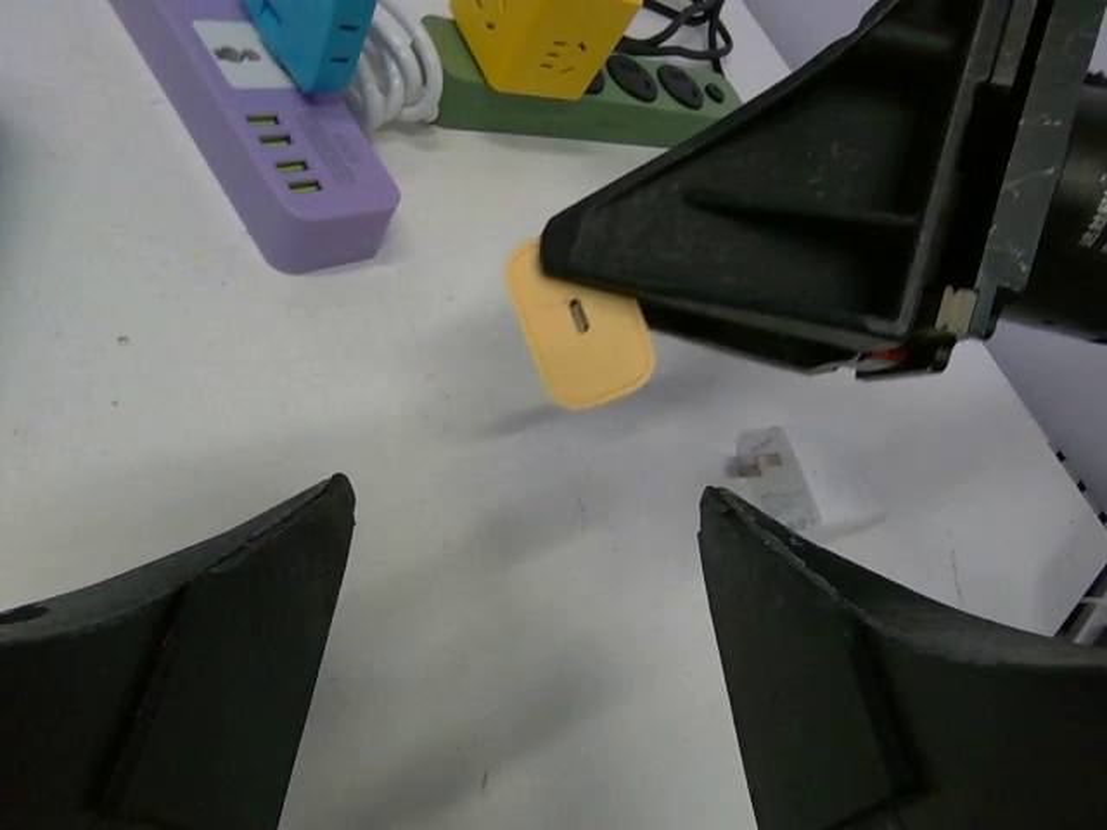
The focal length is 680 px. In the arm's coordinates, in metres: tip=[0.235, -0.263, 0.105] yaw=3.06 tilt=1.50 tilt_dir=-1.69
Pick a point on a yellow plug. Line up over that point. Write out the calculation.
Yellow plug: pixel (537, 47)
Spot straight below the gripper: (386, 615)
Error right in the picture ≈ 0.008 m
Error up in the picture ≈ 0.245 m
Picture right, in the arm's axes = (cos(yaw), sin(yaw)) = (cos(3.06), sin(3.06)) = (-0.997, 0.082)
Picture up, in the arm's axes = (-sin(yaw), cos(yaw)) = (-0.082, -0.997)
Move = error right × picture right + error up × picture up = 0.008 × (-0.997, 0.082) + 0.245 × (-0.082, -0.997) = (-0.028, -0.244) m
Goal = tip + move = (0.235, -0.263) + (-0.028, -0.244) = (0.207, -0.507) m
Length of the move = √((-0.028)² + (-0.244)²) = 0.246 m
Lined up before moving (within 0.02 m)? 0.246 ≥ 0.02, so no
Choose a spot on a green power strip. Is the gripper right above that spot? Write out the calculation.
Green power strip: pixel (644, 102)
Spot straight below the gripper: (386, 615)
Error right in the picture ≈ 0.091 m
Error up in the picture ≈ 0.308 m
Picture right, in the arm's axes = (cos(yaw), sin(yaw)) = (cos(3.06), sin(3.06)) = (-0.997, 0.082)
Picture up, in the arm's axes = (-sin(yaw), cos(yaw)) = (-0.082, -0.997)
Move = error right × picture right + error up × picture up = 0.091 × (-0.997, 0.082) + 0.308 × (-0.082, -0.997) = (-0.116, -0.300) m
Goal = tip + move = (0.235, -0.263) + (-0.116, -0.300) = (0.119, -0.563) m
Length of the move = √((-0.116)² + (-0.300)²) = 0.322 m
Lined up (within 0.02 m)? 0.322 ≥ 0.02, so no
